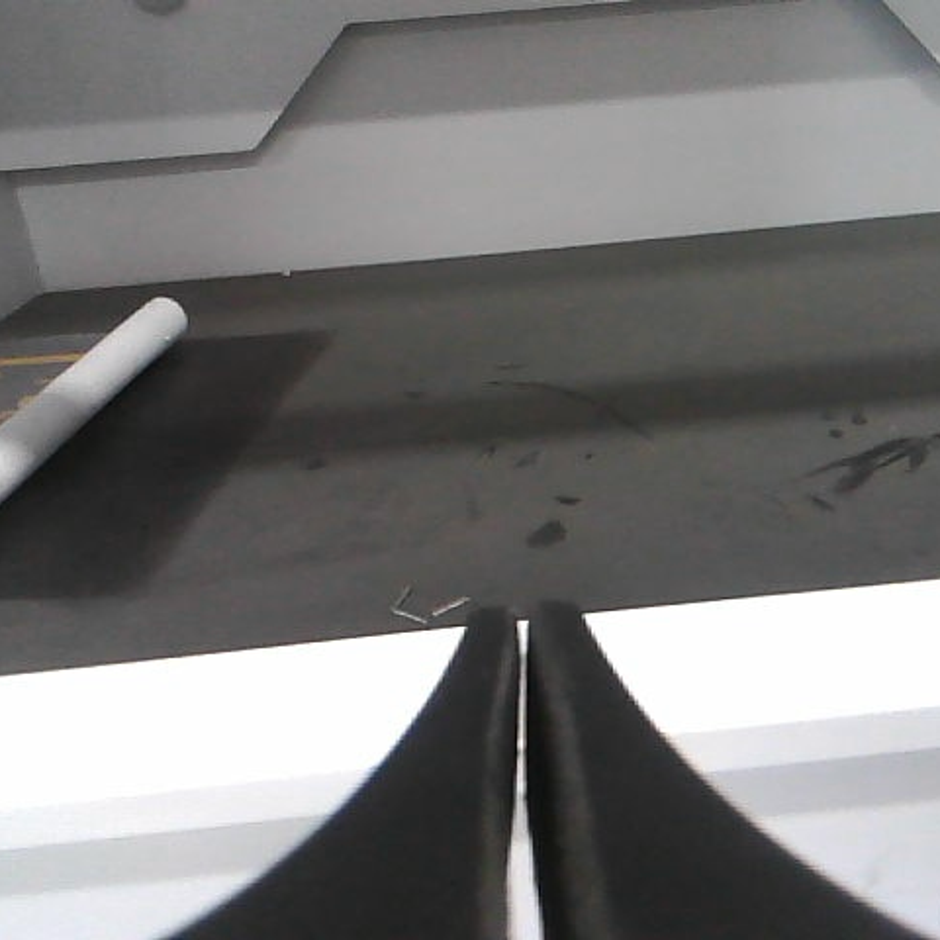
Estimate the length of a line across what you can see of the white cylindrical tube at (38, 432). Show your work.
Actual span ≈ 3.0 cm
Opposite edges: (19, 411), (55, 449)
Apparent span = √((55 − 19)² + (449 − 411)²) = 52 px
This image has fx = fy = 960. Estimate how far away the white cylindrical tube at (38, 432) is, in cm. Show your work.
Depth = focal length × actual span ÷ apparent span = 960 × 3.0 ÷ 52 = 55.4 cm
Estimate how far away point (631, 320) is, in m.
0.79
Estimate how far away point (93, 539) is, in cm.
49.4
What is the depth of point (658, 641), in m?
0.35
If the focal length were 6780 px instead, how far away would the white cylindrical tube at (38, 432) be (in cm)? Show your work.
Depth = focal length × actual span ÷ apparent span = 6780 × 3.0 ÷ 52 = 391.2 cm
